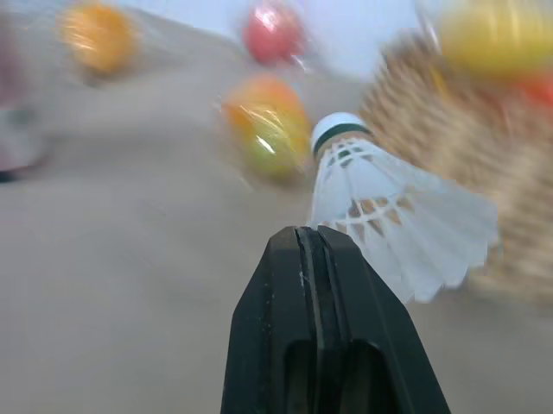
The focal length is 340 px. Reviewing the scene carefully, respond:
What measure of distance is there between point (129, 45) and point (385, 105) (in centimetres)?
31.3

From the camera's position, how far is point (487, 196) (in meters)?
0.18

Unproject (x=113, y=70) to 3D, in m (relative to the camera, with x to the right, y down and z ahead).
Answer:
(-0.182, -0.153, 0.375)

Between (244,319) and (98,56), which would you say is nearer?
(244,319)

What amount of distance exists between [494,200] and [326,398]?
6.36 inches

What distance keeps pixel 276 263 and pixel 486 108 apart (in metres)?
0.15

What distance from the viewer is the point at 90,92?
346 millimetres

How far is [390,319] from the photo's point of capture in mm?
62

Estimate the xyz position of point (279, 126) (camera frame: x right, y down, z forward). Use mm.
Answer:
(2, -60, 253)

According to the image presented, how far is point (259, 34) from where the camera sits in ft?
1.49

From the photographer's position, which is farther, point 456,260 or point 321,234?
point 456,260

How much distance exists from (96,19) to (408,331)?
42.9 centimetres

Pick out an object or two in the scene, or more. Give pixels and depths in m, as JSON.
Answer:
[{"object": "shuttlecock", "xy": [389, 208], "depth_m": 0.142}]

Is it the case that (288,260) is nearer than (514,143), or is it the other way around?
(288,260)

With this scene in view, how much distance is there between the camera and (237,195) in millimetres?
247

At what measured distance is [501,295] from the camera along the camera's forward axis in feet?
0.66

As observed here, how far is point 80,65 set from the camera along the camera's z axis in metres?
0.40

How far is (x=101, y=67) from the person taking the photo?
14.11 inches
